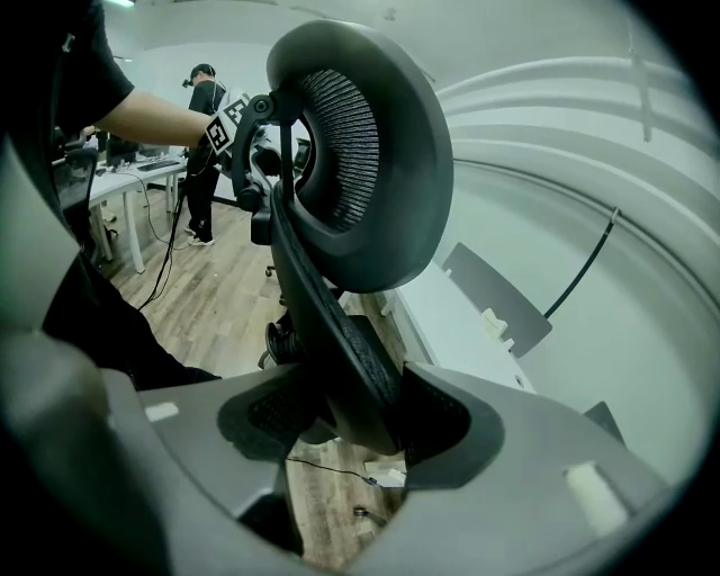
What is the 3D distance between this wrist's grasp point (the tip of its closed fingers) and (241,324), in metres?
1.22

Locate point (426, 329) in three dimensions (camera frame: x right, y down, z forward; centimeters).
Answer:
(22.7, 15.4, 55.7)

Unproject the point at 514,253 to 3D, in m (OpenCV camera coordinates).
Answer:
(1.071, -0.217, 0.939)

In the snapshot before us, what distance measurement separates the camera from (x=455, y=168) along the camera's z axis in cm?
151.5

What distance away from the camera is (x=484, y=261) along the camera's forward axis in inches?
34.99

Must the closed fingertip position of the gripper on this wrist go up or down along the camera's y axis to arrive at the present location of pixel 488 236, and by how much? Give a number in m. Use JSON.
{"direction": "up", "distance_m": 0.434}

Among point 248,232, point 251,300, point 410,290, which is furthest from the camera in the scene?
point 248,232

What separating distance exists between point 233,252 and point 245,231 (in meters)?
0.54

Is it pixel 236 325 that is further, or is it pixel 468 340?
pixel 236 325

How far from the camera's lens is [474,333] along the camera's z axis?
26.09 inches

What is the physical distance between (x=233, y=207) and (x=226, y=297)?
2028mm

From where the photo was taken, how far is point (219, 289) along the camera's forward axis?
1.10 metres

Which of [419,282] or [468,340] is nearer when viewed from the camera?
[468,340]

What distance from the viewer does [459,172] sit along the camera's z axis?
1.46 meters

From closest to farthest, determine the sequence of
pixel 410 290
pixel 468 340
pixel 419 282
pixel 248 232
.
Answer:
pixel 468 340 < pixel 410 290 < pixel 419 282 < pixel 248 232

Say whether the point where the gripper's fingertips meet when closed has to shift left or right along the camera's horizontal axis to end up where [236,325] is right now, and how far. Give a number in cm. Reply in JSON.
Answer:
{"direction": "left", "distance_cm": 82.6}

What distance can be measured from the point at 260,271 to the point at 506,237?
207.4cm

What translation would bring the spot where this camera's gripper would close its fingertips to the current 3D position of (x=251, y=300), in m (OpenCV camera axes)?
(-0.840, 0.072, 1.069)

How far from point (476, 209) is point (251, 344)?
79.86 inches

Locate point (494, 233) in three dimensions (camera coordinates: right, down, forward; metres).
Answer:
(1.034, -0.399, 1.093)

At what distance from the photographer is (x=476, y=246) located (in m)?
1.23

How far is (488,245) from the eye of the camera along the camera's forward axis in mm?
1131

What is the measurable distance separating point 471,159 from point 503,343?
1.67 meters

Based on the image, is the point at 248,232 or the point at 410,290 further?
the point at 248,232

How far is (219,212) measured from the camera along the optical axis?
1.95 meters

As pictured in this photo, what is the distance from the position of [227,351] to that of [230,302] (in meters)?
0.41

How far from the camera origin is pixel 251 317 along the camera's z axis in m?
1.07
